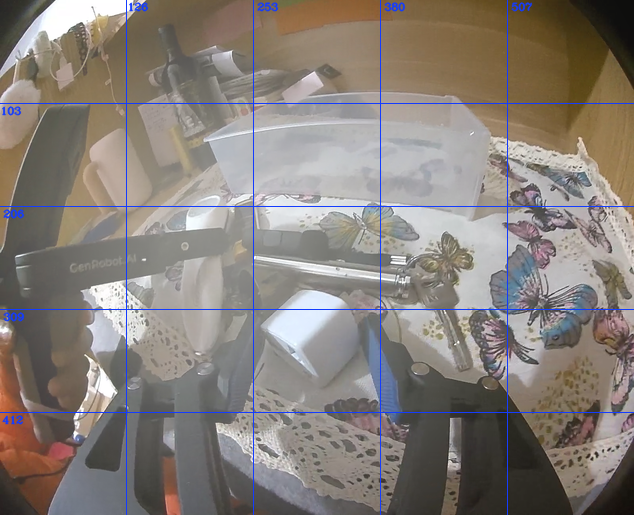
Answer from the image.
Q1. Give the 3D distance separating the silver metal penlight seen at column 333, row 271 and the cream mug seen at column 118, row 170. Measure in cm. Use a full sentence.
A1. The vector from the silver metal penlight seen at column 333, row 271 to the cream mug seen at column 118, row 170 has a length of 40.3 centimeters.

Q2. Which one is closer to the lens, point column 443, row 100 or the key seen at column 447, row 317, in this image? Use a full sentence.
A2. The nearer to the camera, of point column 443, row 100 and the key seen at column 447, row 317, is the key seen at column 447, row 317.

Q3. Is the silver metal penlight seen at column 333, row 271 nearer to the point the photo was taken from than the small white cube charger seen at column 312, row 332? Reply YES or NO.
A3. NO

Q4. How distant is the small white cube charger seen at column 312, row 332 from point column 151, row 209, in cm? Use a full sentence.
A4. The real-world distance between point column 151, row 209 and the small white cube charger seen at column 312, row 332 is approximately 36.8 centimeters.

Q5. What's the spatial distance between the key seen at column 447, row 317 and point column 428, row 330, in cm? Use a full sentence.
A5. Taking depth into account, the key seen at column 447, row 317 and point column 428, row 330 are 1.5 centimeters apart.

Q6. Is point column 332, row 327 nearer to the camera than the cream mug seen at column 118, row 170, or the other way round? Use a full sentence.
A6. Out of the cream mug seen at column 118, row 170 and point column 332, row 327, closest to the camera is point column 332, row 327.

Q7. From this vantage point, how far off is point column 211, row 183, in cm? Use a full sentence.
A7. The distance from the camera to point column 211, row 183 is 30.6 centimeters.

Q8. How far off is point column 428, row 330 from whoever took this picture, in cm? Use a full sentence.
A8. In this image, the depth of point column 428, row 330 is roughly 11.6 centimeters.

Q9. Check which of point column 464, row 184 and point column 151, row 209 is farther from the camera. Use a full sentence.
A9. Checking point column 464, row 184 against point column 151, row 209, the farther from the camera turns out to be point column 151, row 209.

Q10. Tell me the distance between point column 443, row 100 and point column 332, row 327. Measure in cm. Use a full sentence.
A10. The actual distance between point column 443, row 100 and point column 332, row 327 is close to 29.8 centimeters.

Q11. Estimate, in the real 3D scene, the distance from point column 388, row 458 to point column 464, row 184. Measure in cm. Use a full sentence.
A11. A string stretched from point column 388, row 458 to point column 464, row 184 would measure 18.2 centimeters.

